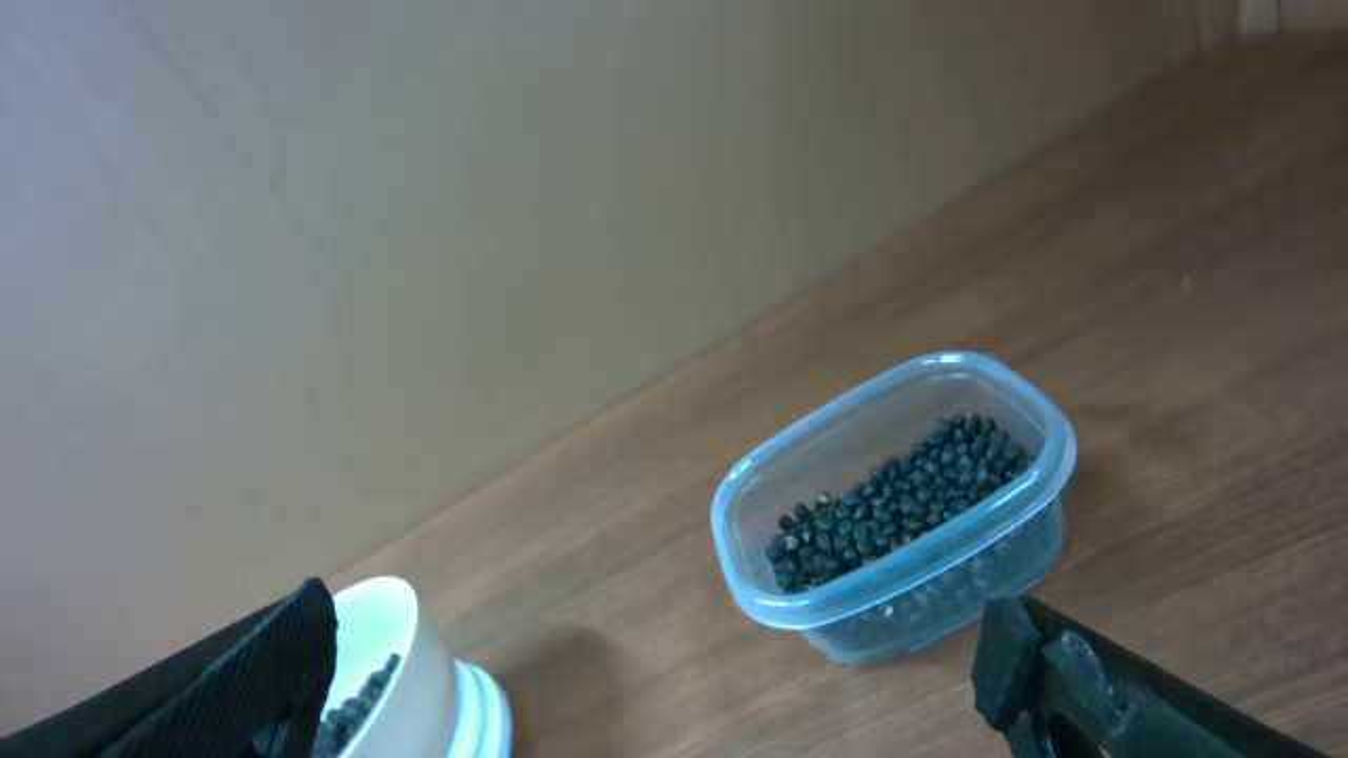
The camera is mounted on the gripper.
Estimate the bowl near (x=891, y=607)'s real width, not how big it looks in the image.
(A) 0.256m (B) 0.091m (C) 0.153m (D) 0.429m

(C)

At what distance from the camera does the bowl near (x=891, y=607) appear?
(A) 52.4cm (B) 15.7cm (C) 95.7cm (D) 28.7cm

(D)

